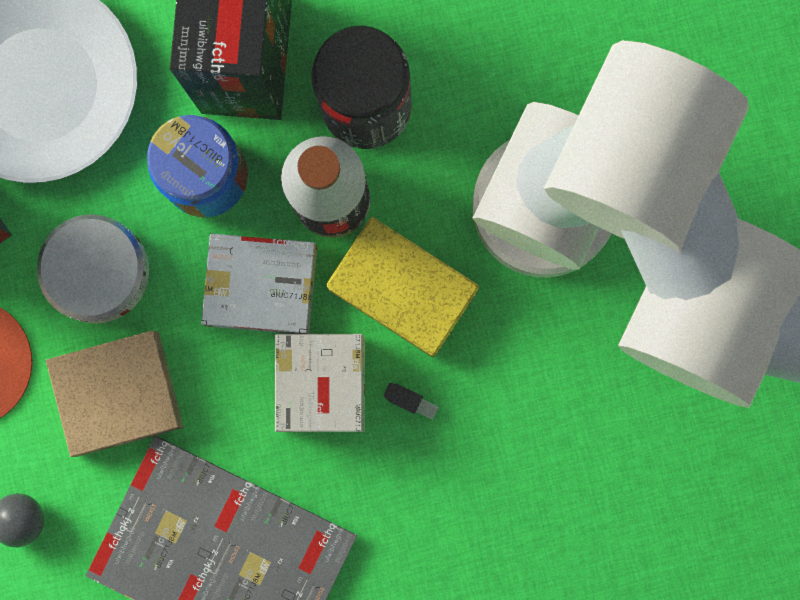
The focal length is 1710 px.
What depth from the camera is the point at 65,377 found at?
4.437 feet

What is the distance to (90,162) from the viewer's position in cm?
137.1

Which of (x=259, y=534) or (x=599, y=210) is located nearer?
(x=599, y=210)

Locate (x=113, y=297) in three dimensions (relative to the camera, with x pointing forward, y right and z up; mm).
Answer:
(1352, -226, 2)

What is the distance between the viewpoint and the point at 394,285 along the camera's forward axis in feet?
4.424

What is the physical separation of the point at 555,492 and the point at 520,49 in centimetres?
36.0

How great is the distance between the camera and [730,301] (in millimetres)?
1007

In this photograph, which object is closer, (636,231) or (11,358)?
(636,231)

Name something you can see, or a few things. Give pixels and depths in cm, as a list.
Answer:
- box [114, 393]: 135.1 cm

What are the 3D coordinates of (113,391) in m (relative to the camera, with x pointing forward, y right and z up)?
(1.351, -0.226, -0.072)

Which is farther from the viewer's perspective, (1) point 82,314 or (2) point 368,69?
(1) point 82,314

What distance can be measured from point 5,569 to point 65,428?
0.419 feet

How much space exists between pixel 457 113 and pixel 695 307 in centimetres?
43.3

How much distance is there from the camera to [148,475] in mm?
1362

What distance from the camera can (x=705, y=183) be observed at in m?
0.981

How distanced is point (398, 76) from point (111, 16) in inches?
10.55

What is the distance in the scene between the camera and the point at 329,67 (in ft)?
4.143

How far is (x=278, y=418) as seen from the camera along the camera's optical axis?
51.89 inches
